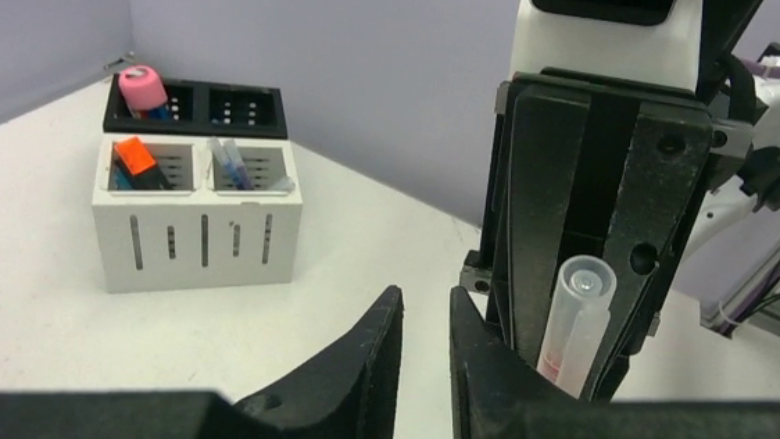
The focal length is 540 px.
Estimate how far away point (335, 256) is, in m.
0.695
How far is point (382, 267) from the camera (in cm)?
70.4
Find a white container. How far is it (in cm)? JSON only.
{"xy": [201, 232], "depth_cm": 54.5}
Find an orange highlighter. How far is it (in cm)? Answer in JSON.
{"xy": [138, 163], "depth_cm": 53.5}
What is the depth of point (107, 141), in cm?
54.2
